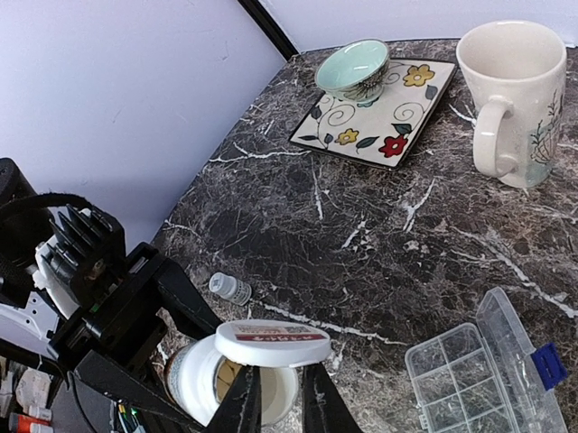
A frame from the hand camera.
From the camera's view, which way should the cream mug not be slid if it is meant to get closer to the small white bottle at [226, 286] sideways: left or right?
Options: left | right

right

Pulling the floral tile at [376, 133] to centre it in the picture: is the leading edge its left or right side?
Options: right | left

left

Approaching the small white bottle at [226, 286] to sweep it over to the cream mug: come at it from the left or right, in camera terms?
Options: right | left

left

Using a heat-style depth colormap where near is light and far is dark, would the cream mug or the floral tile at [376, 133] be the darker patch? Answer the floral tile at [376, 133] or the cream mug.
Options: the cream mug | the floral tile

the floral tile

